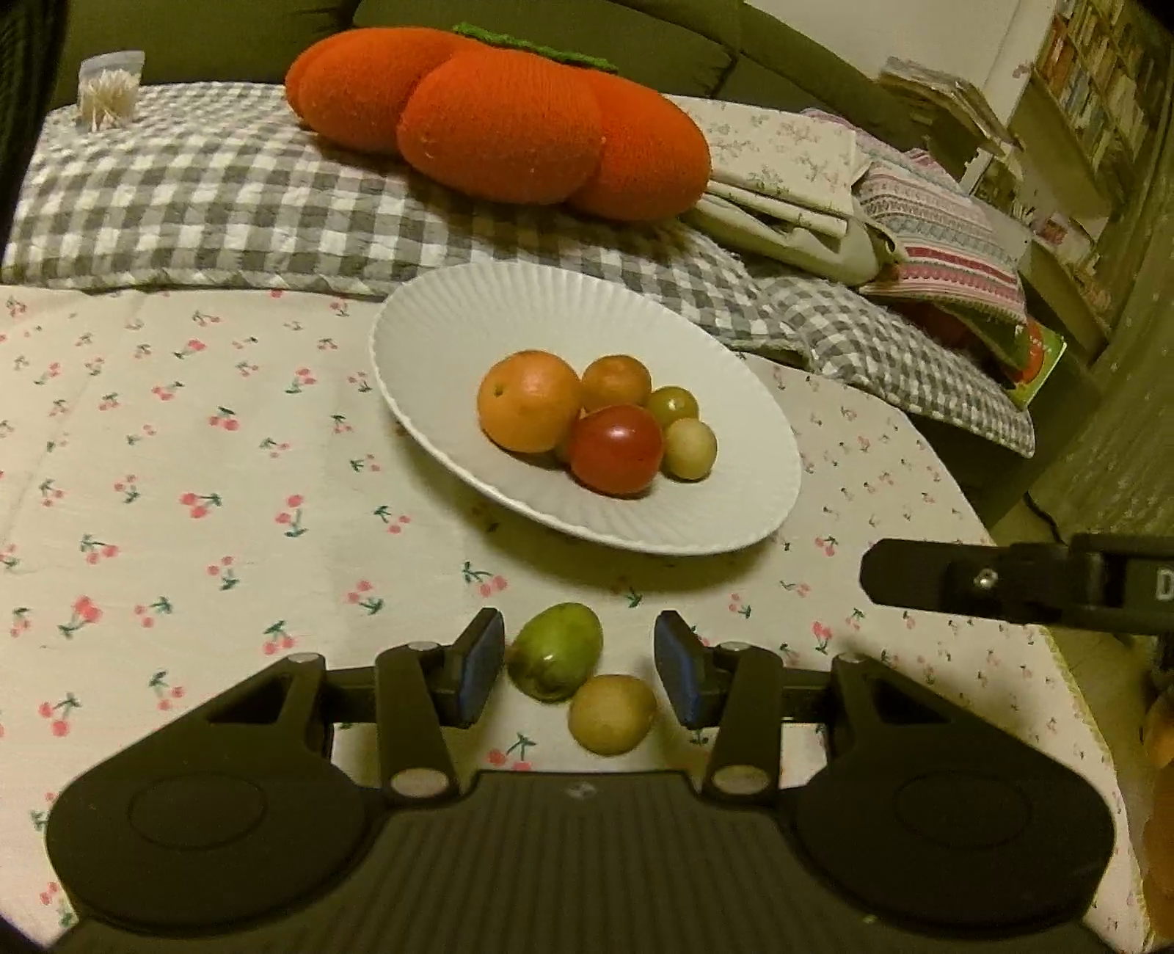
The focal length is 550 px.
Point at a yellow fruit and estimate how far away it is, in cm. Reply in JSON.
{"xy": [611, 714], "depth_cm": 15.6}
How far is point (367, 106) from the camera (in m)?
0.254
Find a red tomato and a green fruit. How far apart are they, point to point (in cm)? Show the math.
Red tomato: at (615, 450), depth ≈ 21.3 cm
Green fruit: at (556, 650), depth ≈ 16.4 cm
Gap in the image plane ≈ 6.9 cm
Depth gap = 21.3 - 16.4 = 4.9 cm
Distance = √(gap in the image plane² + depth gap²) = √(6.9² + 4.9²) = 8.5 cm
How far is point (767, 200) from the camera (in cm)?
50.5
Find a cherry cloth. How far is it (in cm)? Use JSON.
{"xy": [184, 514], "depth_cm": 16.4}
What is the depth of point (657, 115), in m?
0.318
